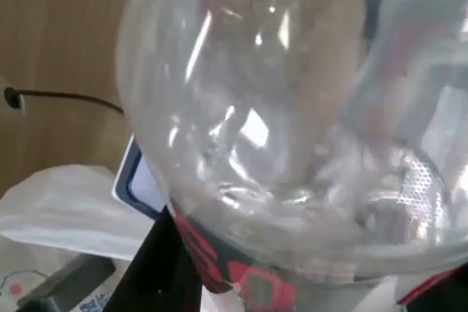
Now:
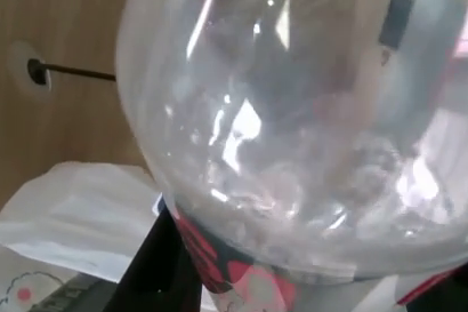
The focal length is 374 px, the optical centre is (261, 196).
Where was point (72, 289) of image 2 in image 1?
[57, 277]
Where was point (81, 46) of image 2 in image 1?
[48, 73]
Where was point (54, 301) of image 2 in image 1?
[41, 288]
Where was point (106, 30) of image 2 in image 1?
[66, 59]
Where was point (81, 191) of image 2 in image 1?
[56, 188]
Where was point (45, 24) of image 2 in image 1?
[17, 58]
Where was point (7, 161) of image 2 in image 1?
out of view
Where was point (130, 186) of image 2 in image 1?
[96, 181]
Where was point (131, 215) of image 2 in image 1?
[99, 203]
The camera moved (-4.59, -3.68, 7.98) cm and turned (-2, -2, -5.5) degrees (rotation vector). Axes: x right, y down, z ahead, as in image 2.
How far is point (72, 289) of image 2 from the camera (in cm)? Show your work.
Match in image 1: (57, 277)
Lens distortion: small
With the camera's turn undone = (57, 277) rotated by (2, 2, 5.5) degrees = (69, 243)
Parallax in y = 243 − 289 = -46 px
Pixels from centre = 243 − 196 = 47 px
Depth = (focal length × move down − pixels from centre × move ahead) / parallax = (374 × (-3.68) − 47 × 7.98) / (-46) = (-1376.32 − 375.06) / (-46) = -1751.38 / (-46) = 38.1 cm
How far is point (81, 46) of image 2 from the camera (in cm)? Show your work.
Match in image 1: (48, 73)
Lens distortion: small
With the camera's turn undone = (48, 73) rotated by (2, 2, 5.5) degrees = (76, 42)
Parallax in x = 76 − 81 = -5 px, too small to triangulate
Depth ≈ 31.3 cm
